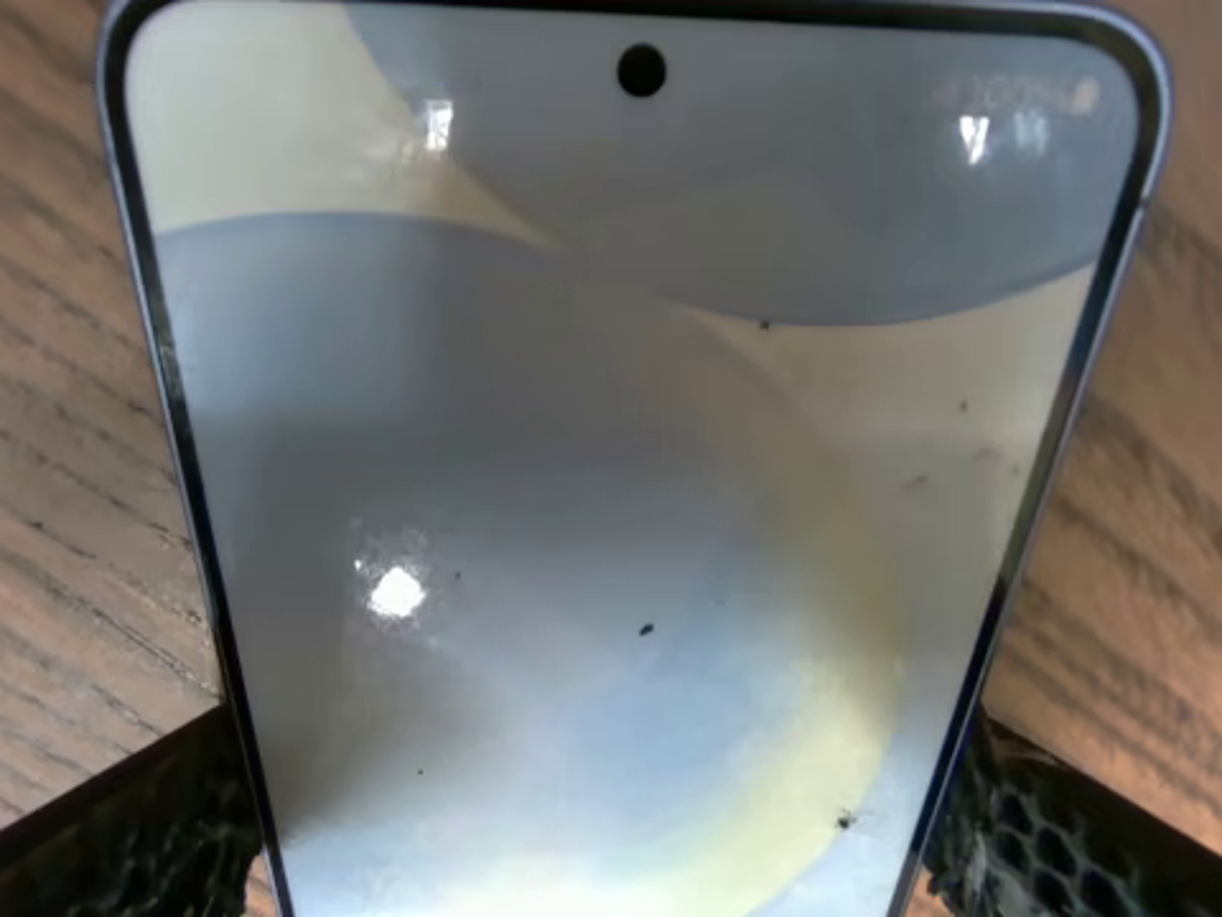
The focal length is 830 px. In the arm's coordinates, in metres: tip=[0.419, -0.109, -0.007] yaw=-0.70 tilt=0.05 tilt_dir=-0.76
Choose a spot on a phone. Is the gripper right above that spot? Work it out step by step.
Phone: pixel (625, 278)
Spot straight below the gripper: (599, 752)
Gap right in the picture ≈ 0.001 m
Gap up in the picture ≈ 0.056 m
Picture right, in the arm's axes = (cos(yaw), sin(yaw)) = (cos(-0.70), sin(-0.70)) = (0.765, -0.644)
Picture up, in the arm's axes = (-sin(yaw), cos(yaw)) = (0.644, 0.765)
Move = gap right × picture right + gap up × picture up = 0.001 × (0.765, -0.644) + 0.056 × (0.644, 0.765) = (0.037, 0.042) m
Goal = tip + move = (0.419, -0.109) + (0.037, 0.042) = (0.456, -0.067) m
Distance to move = √(0.037² + 0.042²) = 0.056 m
Lined up (within 0.02 m)? 0.056 ≥ 0.02, so no
